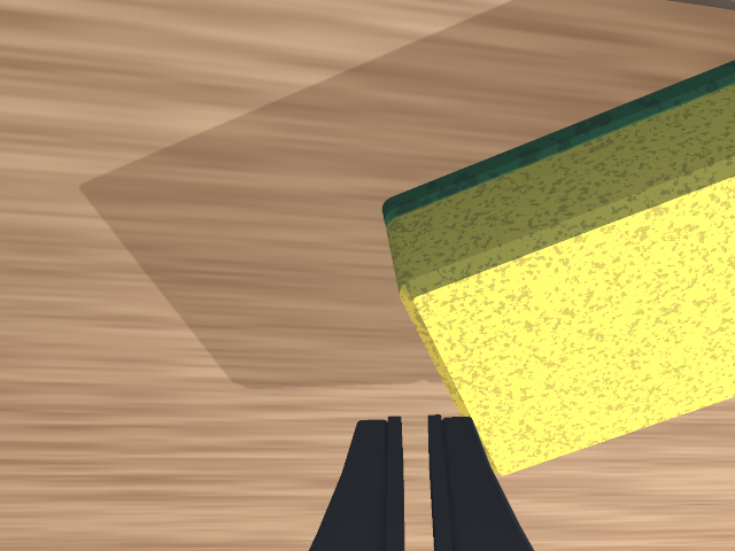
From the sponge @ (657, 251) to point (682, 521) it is 0.14 m.
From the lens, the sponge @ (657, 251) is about 0.12 m away.
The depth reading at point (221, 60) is 0.12 m.
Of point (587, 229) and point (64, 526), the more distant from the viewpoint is point (64, 526).
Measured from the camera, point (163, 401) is 0.16 m away.
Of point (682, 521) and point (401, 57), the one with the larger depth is point (682, 521).
